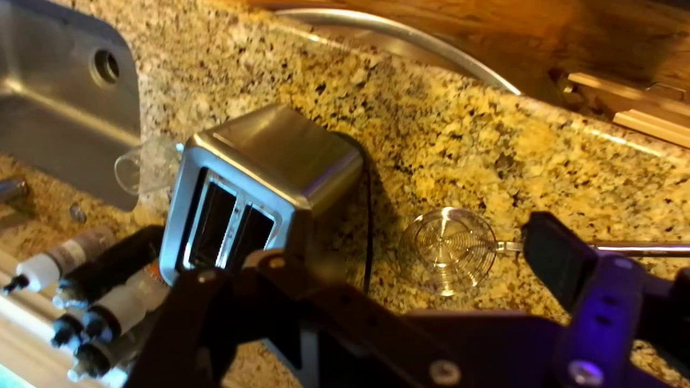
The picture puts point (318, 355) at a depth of 100 millimeters.
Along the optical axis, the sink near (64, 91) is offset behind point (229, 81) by 494 millimeters.
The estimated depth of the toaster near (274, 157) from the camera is 484 millimeters.
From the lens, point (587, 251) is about 125 millimeters away.
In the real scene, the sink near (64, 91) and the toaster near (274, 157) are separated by 1000 millimeters, point to point.
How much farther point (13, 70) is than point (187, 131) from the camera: 439 millimeters.
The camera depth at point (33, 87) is 1166 millimeters.
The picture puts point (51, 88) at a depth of 1146 millimeters.
